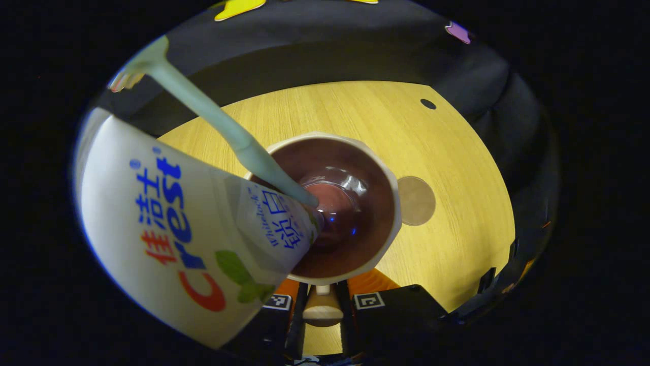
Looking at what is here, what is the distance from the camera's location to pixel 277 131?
1.066ft

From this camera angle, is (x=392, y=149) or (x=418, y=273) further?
(x=392, y=149)

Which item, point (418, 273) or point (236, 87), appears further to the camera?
point (236, 87)

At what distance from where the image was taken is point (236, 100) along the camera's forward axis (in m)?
0.353

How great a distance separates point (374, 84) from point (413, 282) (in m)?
0.596

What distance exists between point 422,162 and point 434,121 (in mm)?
212

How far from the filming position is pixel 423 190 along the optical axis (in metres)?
0.277

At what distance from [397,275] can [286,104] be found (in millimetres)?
481

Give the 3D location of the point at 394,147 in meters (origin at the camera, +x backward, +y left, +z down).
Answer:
(-0.310, -0.148, -0.091)

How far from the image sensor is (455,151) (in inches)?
12.77

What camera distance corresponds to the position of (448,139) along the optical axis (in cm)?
34.1

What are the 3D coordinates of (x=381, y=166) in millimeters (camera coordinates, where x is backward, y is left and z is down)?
(-89, -33, -13)

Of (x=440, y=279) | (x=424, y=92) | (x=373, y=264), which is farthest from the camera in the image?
(x=424, y=92)

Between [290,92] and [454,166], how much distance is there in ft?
1.571

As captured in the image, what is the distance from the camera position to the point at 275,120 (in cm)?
33.5

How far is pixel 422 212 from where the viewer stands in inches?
10.22

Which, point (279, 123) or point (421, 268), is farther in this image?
point (279, 123)

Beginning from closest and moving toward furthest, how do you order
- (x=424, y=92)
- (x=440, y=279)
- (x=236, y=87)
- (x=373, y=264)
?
(x=373, y=264)
(x=440, y=279)
(x=236, y=87)
(x=424, y=92)

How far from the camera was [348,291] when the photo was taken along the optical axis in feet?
0.240

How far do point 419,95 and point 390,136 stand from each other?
0.304 m

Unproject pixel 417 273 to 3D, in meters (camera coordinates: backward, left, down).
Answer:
(-0.219, -0.172, 0.182)

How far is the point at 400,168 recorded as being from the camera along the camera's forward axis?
0.292 meters

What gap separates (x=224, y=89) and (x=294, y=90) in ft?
0.648
